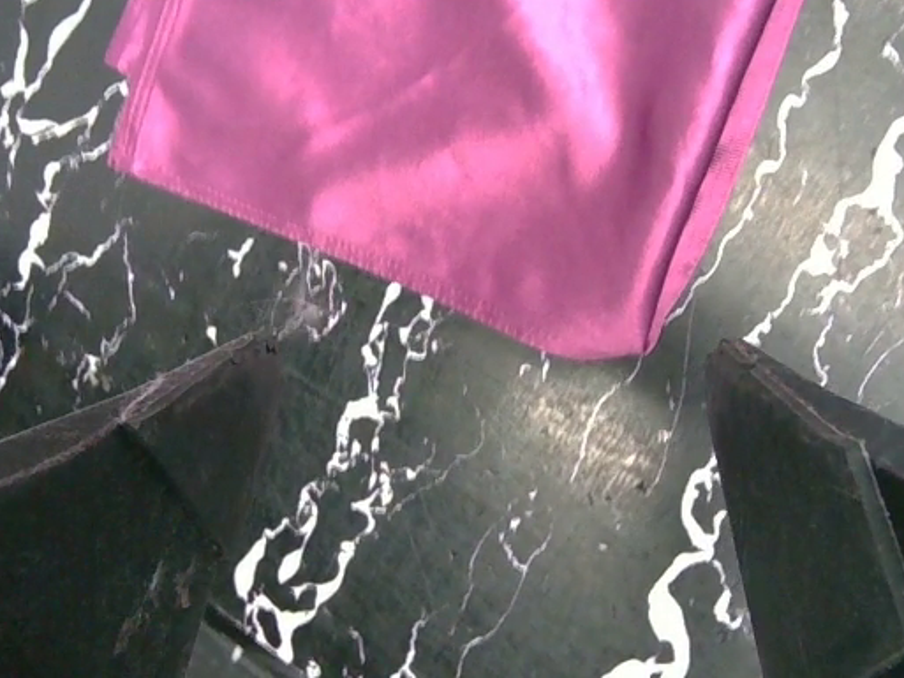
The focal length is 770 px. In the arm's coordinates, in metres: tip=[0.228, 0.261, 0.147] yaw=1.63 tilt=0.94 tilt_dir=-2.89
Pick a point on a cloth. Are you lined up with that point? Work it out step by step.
Cloth: pixel (455, 30)
Going straight down, the gripper lands at: (588, 326)
Gap right in the picture ≈ -0.052 m
Gap up in the picture ≈ 0.111 m
Picture right, in the arm's axes = (cos(yaw), sin(yaw)) = (cos(1.63), sin(1.63)) = (-0.059, 0.998)
Picture up, in the arm's axes = (-sin(yaw), cos(yaw)) = (-0.998, -0.059)
Move = gap right × picture right + gap up × picture up = -0.052 × (-0.059, 0.998) + 0.111 × (-0.998, -0.059) = (-0.108, -0.058) m
New position = tip + move = (0.228, 0.261) + (-0.108, -0.058) = (0.120, 0.203) m
Length of the move = √((-0.108)² + (-0.058)²) = 0.123 m
Lined up (within 0.02 m)? 0.123 ≥ 0.02, so no
